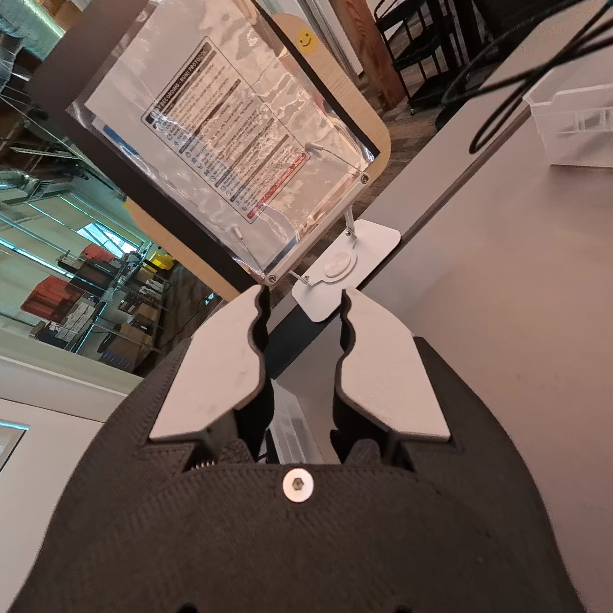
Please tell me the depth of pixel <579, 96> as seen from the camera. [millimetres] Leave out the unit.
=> 252
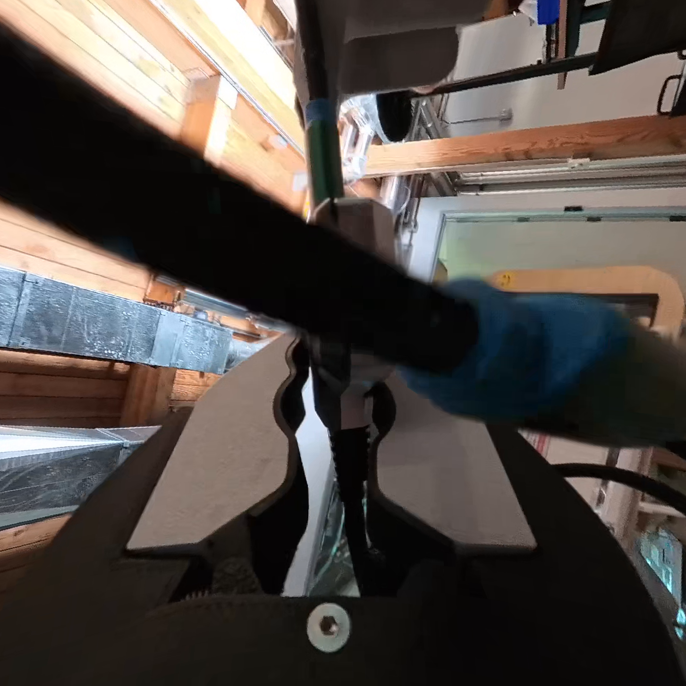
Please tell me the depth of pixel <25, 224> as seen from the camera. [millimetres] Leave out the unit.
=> 2043
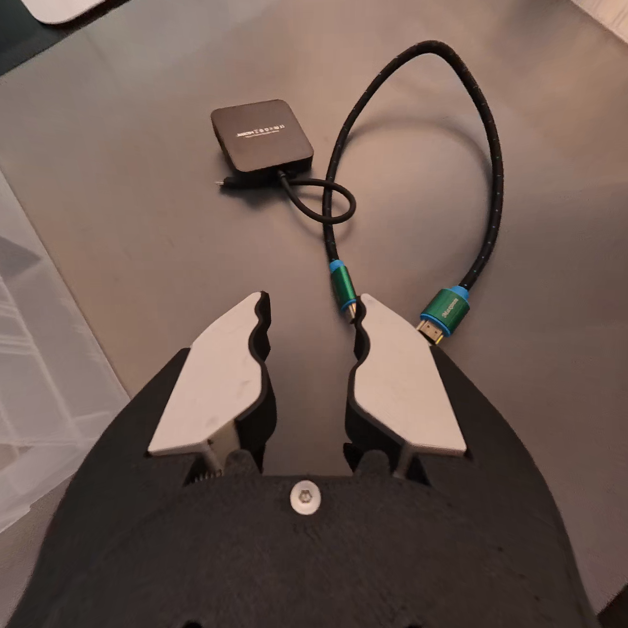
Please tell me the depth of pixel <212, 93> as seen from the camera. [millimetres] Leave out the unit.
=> 226
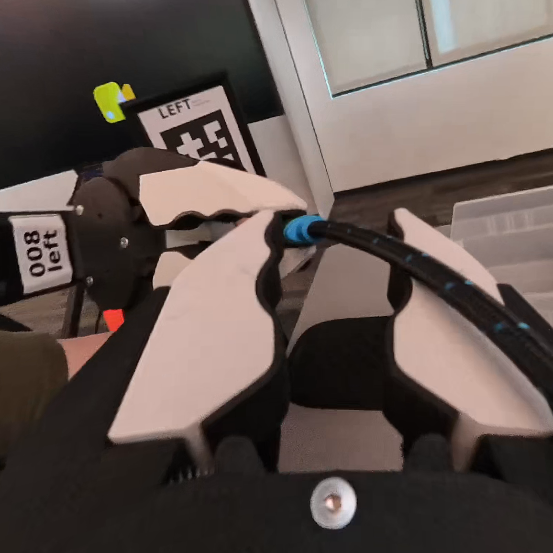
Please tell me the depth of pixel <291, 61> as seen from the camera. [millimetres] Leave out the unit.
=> 2500
